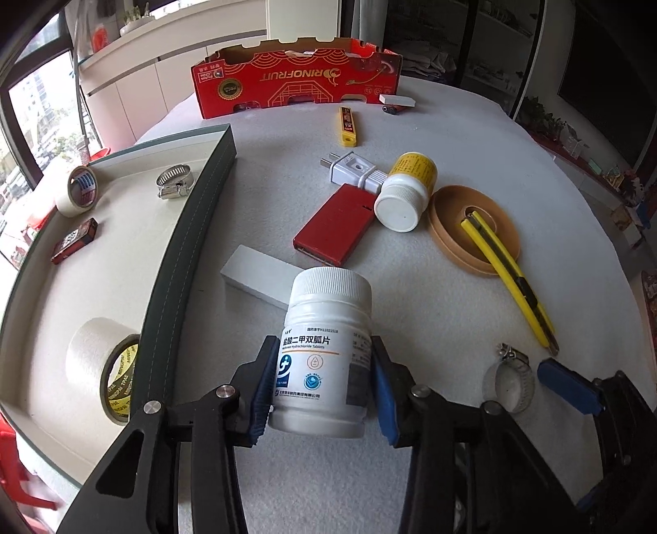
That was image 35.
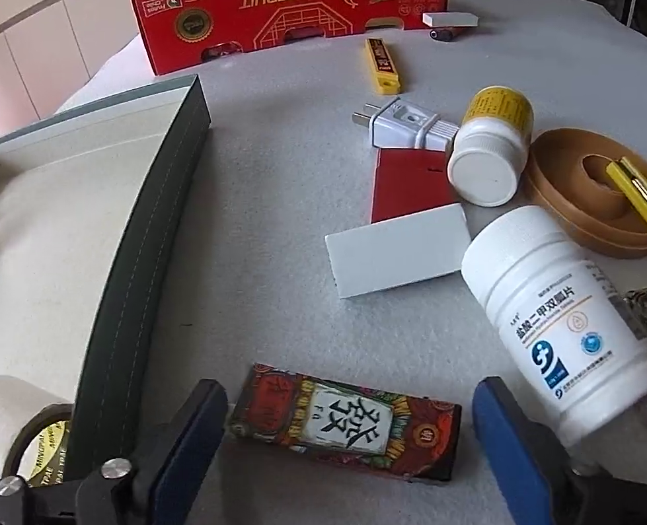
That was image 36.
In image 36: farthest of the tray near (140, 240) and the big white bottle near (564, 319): the tray
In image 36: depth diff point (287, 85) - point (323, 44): -5.5cm
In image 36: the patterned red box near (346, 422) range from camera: 10.7cm
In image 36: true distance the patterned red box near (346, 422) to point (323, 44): 32.6cm
